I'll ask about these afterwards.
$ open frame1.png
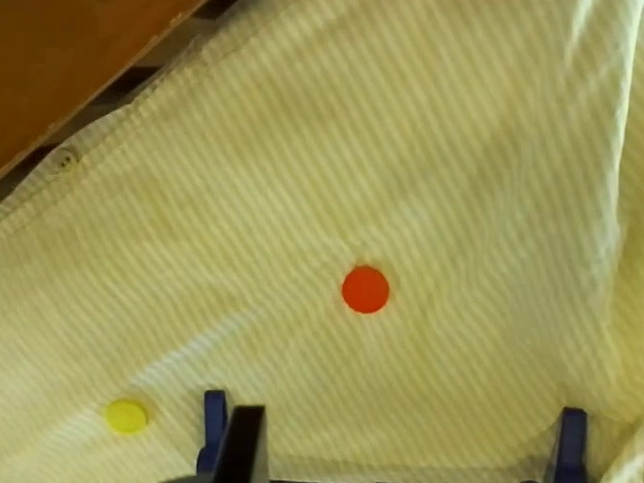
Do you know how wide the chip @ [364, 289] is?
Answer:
3.3 cm
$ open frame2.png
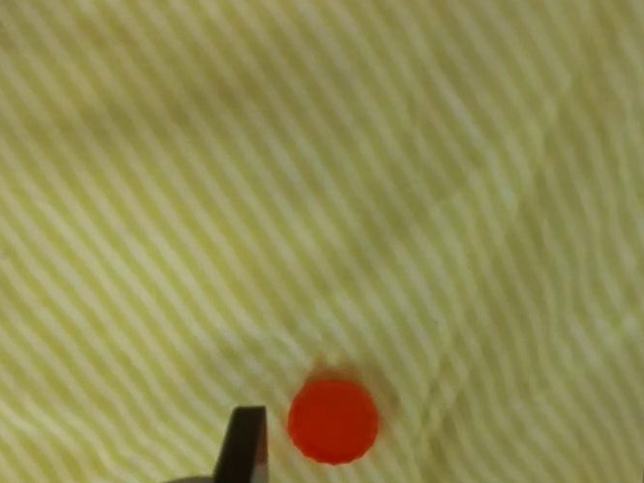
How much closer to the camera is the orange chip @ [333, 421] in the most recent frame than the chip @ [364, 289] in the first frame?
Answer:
23.6 cm
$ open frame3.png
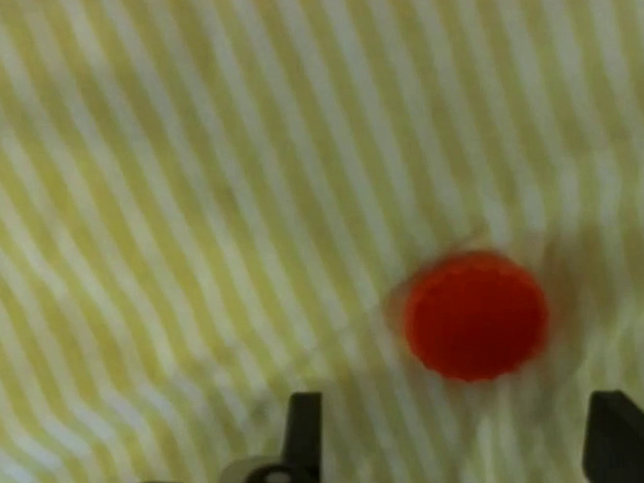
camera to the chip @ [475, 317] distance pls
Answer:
15.8 cm
